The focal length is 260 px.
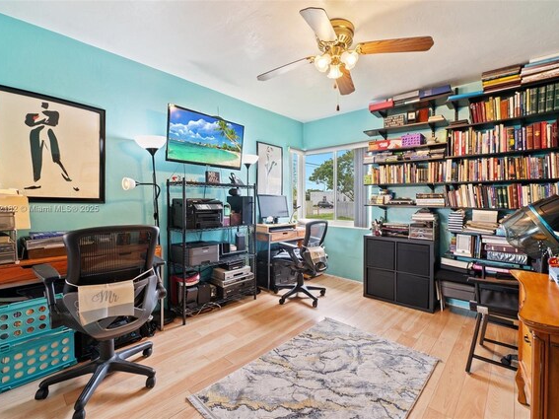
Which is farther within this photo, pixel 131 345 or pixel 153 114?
pixel 153 114

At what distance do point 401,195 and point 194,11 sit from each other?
3009 mm

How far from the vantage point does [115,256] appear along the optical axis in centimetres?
166

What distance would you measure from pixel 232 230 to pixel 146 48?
2.18 metres

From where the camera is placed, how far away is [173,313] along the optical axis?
278cm

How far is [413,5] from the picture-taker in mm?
1747

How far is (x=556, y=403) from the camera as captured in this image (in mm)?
990

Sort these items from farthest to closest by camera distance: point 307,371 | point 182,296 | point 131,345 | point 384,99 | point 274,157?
point 274,157 > point 384,99 > point 182,296 > point 131,345 > point 307,371

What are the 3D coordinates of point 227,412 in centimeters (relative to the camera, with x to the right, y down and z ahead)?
(-30, 119, 152)

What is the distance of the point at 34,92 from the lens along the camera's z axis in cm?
213

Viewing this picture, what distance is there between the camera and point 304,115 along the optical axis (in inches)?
167

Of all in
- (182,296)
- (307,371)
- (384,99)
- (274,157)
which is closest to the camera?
(307,371)

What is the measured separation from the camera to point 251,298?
3.30 m

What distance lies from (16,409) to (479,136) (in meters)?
4.32

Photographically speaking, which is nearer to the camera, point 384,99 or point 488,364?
point 488,364

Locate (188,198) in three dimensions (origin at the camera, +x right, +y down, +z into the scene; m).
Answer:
(-1.03, -0.12, 2.98)

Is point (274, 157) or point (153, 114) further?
point (274, 157)

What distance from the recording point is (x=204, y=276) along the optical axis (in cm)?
322

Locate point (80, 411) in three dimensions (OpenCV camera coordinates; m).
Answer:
(-1.10, 1.12, 1.46)

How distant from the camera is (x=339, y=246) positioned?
13.8 ft

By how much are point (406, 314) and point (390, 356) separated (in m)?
0.93

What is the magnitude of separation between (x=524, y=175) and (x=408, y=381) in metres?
2.22

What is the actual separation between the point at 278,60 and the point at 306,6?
2.51ft
